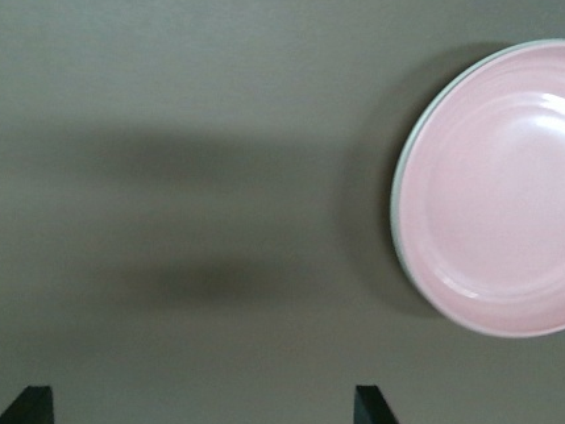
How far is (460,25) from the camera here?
1.103 feet

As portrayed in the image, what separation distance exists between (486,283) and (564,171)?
0.09 m

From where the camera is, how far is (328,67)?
32.6cm

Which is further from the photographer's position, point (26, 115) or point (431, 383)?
point (431, 383)

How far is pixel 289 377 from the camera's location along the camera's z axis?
384 millimetres

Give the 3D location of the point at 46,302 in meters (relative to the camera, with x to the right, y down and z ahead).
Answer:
(-0.158, 0.061, 0.330)

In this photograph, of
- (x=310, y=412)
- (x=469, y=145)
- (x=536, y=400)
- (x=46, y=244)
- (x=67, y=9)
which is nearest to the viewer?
(x=67, y=9)

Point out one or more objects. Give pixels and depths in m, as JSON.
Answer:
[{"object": "beige plate", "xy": [401, 228], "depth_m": 0.345}]

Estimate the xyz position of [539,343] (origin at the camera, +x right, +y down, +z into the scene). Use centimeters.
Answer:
(20.2, 10.3, 42.1)

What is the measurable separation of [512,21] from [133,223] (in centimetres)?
28.0

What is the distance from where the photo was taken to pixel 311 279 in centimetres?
36.5

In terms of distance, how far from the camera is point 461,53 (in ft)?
1.12

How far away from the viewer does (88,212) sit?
320 mm

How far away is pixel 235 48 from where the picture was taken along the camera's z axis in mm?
311

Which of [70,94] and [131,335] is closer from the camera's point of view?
[70,94]

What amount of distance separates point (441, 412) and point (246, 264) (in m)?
0.21

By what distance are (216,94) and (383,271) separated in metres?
0.17

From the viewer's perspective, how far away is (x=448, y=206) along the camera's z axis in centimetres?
35.7
